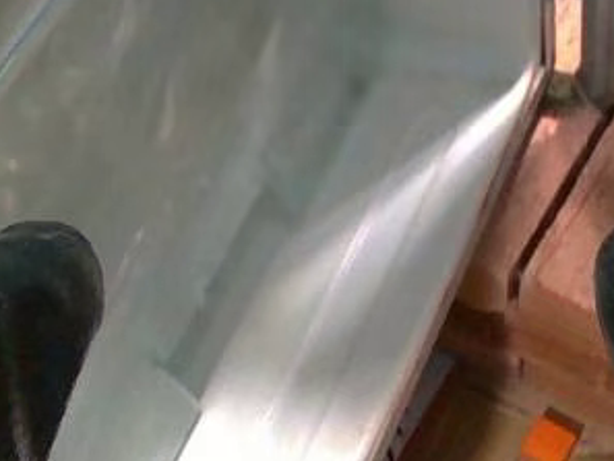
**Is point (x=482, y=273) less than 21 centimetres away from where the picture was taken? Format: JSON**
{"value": false}

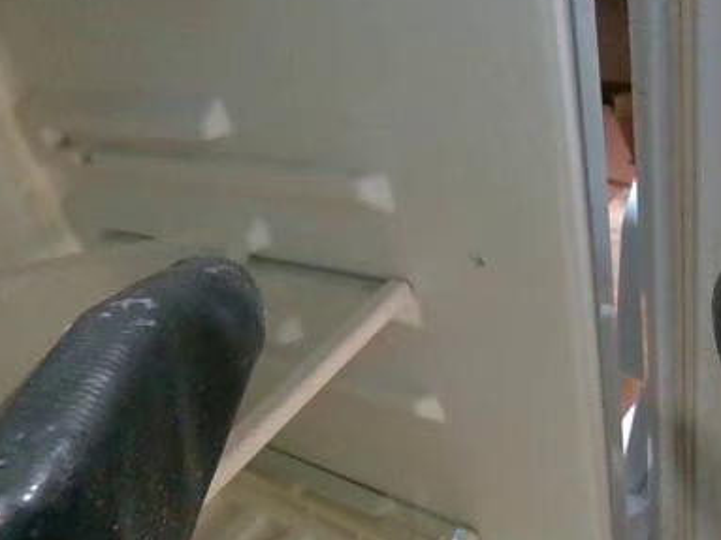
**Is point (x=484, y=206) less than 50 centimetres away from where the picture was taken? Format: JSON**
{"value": true}

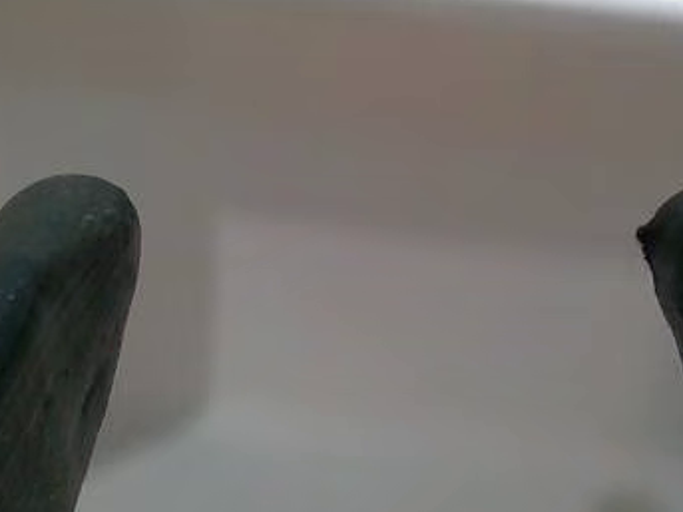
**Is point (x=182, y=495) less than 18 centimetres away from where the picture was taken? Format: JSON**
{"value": false}

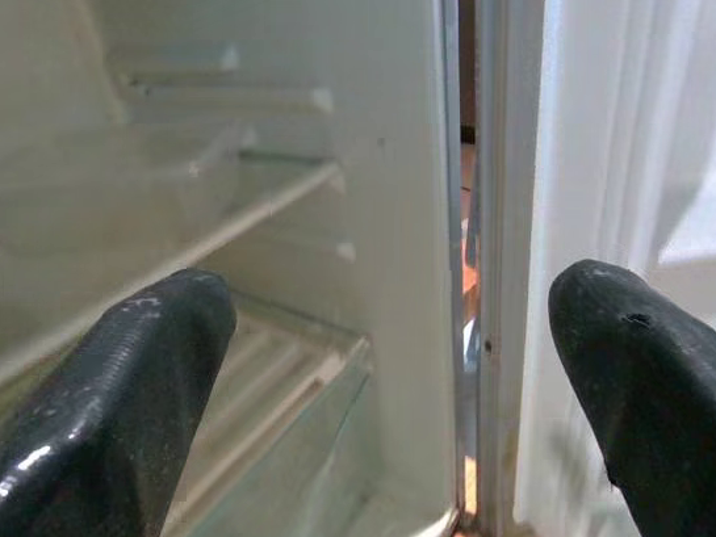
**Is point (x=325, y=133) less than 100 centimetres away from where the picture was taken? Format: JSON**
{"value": true}

